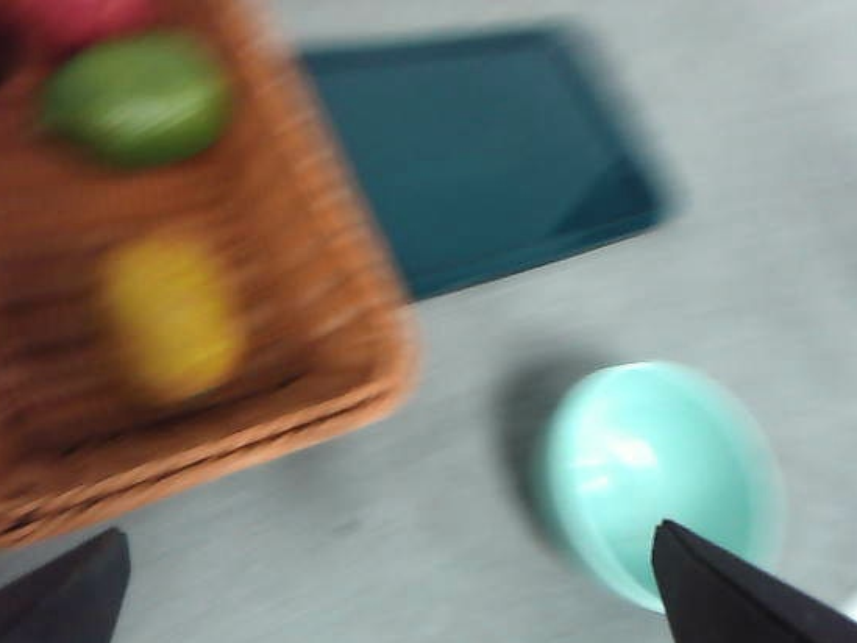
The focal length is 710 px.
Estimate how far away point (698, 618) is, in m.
0.11
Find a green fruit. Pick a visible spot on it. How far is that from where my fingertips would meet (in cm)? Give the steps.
Where the fingertips would meet: at (399, 544), depth: about 12.3 cm
Green fruit: at (144, 100), depth: about 30.4 cm
Ahead = object depth - fingertip depth = 30.4 - 12.3 = 18.1 cm
Right of the fingertips: about -10.7 cm
Down from the fingertips: about -14.6 cm
Total distance = sqrt(ahead^2 + right^2 + down^2) = sqrt(18.1^2 + (-10.7)^2 + (-14.6)^2) = 25.6 cm
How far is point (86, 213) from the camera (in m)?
0.33
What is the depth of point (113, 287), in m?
0.28
